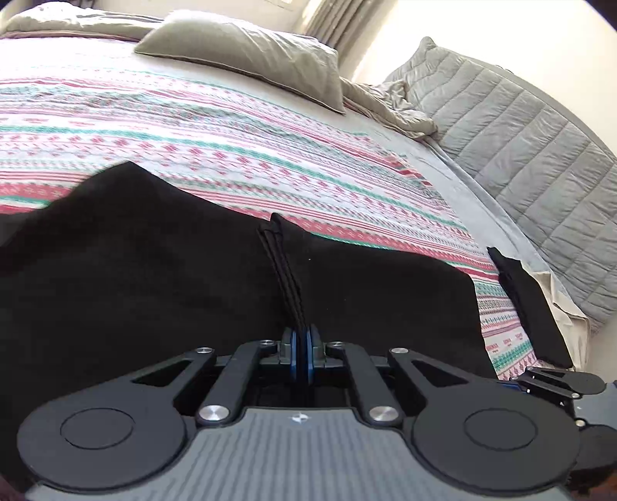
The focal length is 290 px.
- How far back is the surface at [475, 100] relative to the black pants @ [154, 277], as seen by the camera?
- 87.9 centimeters.
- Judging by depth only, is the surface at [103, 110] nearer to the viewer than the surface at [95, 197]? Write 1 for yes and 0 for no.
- 0
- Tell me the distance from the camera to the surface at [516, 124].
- 87.1 centimeters.
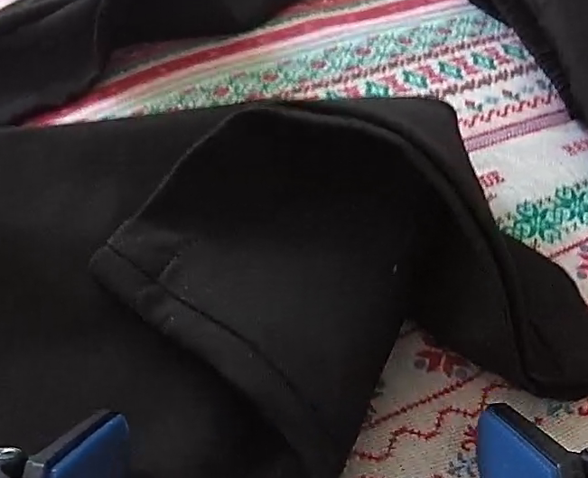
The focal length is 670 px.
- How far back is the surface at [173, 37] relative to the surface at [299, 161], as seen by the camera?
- 13.1 centimeters.
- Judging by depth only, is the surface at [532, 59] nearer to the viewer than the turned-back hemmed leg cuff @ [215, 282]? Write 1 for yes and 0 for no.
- 0
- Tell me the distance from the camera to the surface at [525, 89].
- 25.7 centimeters.
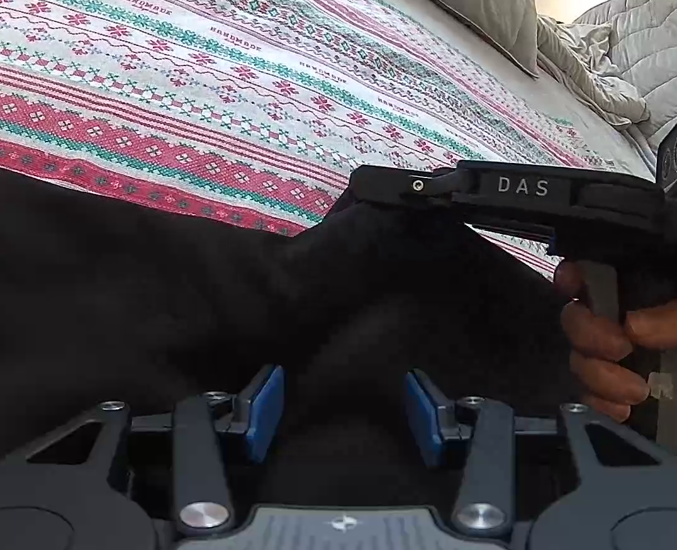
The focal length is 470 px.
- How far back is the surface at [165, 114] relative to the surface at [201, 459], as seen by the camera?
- 12.9 centimeters.
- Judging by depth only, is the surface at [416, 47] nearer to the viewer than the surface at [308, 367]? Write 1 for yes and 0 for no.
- 0
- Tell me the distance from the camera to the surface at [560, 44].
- 103.6 centimeters.
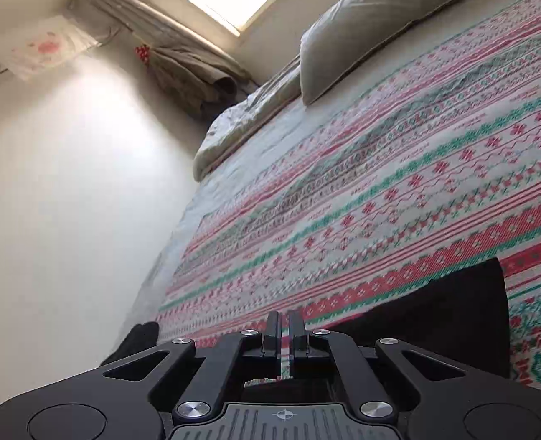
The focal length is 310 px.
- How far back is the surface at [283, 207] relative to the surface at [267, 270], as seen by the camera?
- 8.0 centimeters.
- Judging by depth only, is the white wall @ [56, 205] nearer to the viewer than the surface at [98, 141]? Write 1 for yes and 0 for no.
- 1
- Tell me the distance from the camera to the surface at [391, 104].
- 39.7 centimeters.
